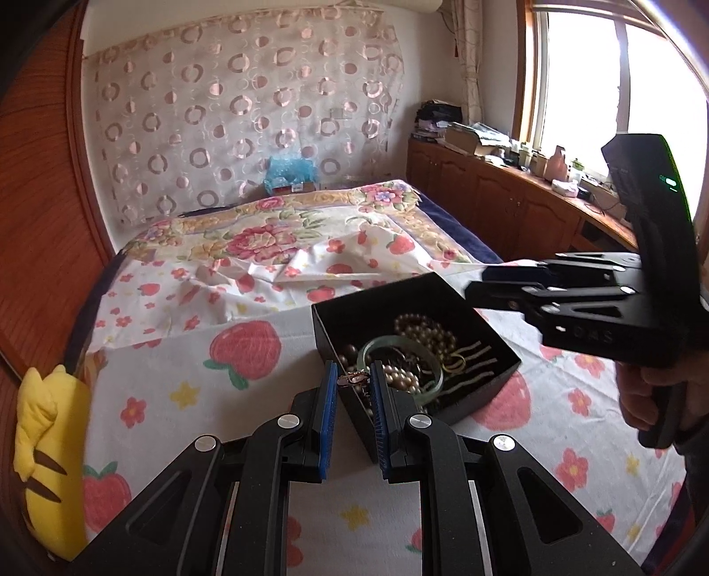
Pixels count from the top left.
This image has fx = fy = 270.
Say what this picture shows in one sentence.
A black gripper is positioned at a box of jewelry on a bed, while a hand holds another black gripper device at the right.

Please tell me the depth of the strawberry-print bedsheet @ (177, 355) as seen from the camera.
Approximately 24 centimetres.

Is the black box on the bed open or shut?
The black box is open.

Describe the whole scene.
A bedroom holds a bed covered with fruit and flower prints, with a black box of beads and bangles resting on it. Gripper jaws reach in from the bottom, and a hand on the right holds a second black device. Behind the bed are a ring-patterned curtain, a bright window and a cluttered wooden cabinet.

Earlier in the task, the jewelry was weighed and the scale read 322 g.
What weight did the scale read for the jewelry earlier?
322 g

